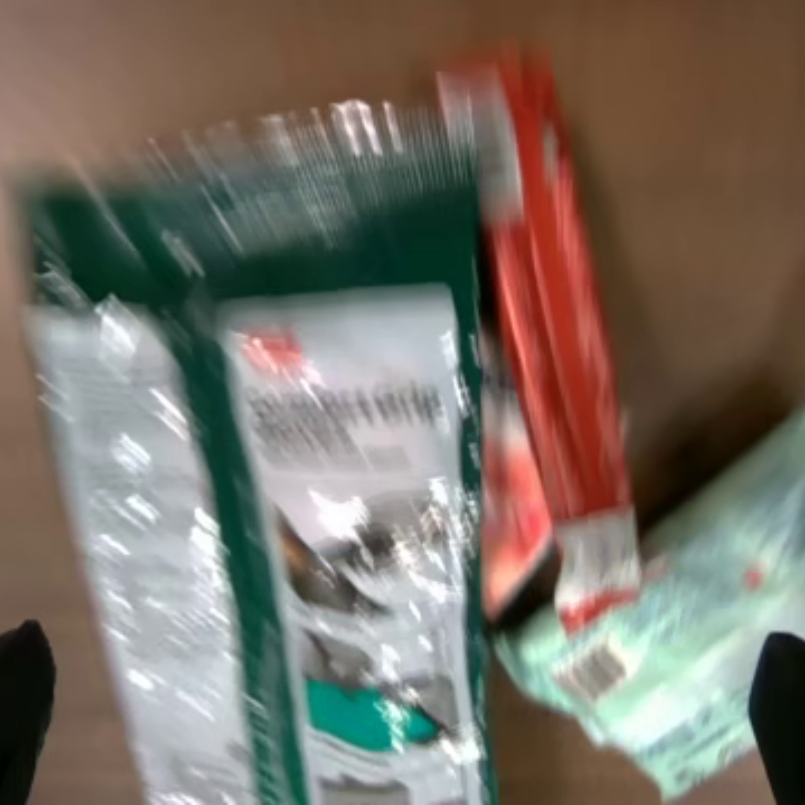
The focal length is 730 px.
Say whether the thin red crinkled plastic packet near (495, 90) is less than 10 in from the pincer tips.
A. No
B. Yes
B
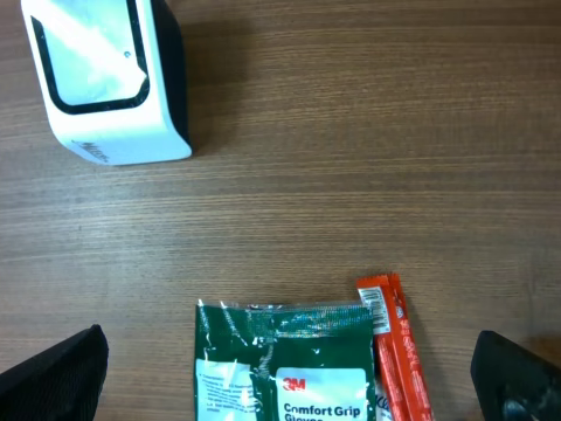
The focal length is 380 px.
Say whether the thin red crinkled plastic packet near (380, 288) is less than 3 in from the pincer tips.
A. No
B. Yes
A
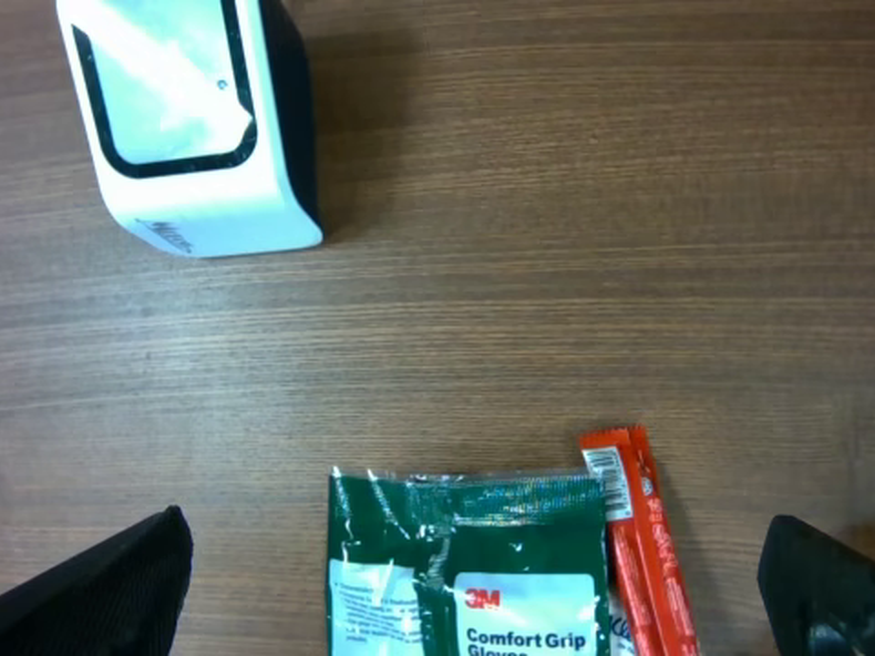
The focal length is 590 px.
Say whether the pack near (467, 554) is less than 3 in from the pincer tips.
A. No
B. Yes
A
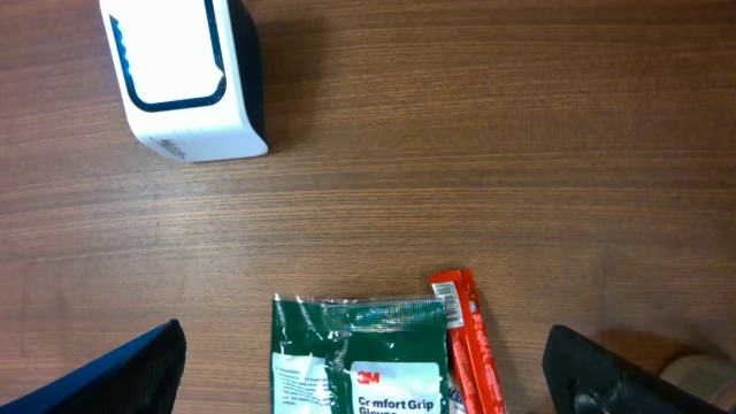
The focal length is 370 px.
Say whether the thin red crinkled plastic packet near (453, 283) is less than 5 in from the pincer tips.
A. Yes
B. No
B
